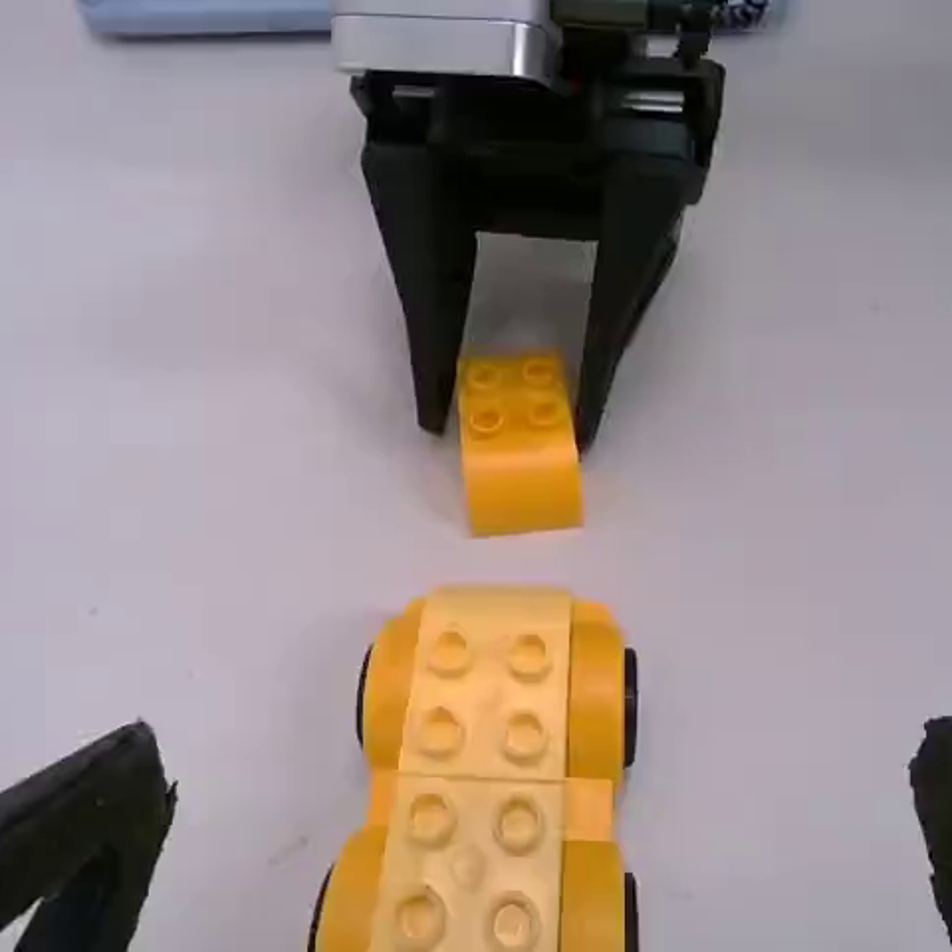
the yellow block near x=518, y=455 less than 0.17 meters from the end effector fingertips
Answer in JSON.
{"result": true}

